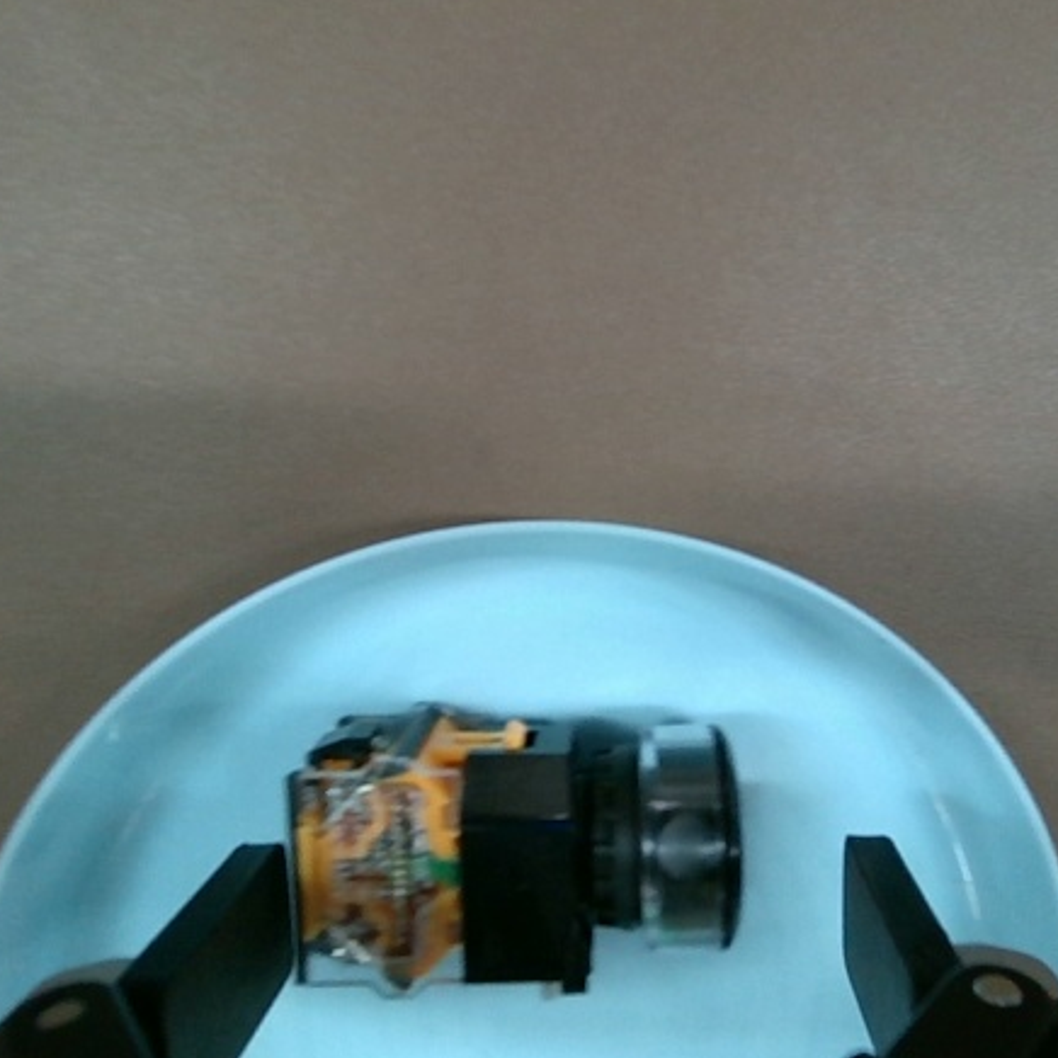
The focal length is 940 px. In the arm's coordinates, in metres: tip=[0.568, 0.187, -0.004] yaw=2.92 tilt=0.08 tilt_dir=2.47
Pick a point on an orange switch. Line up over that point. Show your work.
Orange switch: pixel (508, 857)
Where the gripper would land: (572, 858)
Offset right in the image ≈ -0.009 m
Offset up in the image ≈ 0.013 m
Image right, in the arm's axes = (cos(yaw), sin(yaw)) = (cos(2.92), sin(2.92)) = (-0.976, 0.220)
Image up, in the arm's axes = (-sin(yaw), cos(yaw)) = (-0.220, -0.976)
Move = offset right · image right + offset up · image up = -0.009 · (-0.976, 0.220) + 0.013 · (-0.220, -0.976) = (0.006, -0.015) m
Goal = tip + move = (0.568, 0.187) + (0.006, -0.015) = (0.574, 0.172) m
Distance to move = √(0.006² + (-0.015)²) = 0.016 m
Lined up before moving (within 0.02 m)? 0.016 < 0.02, so yes
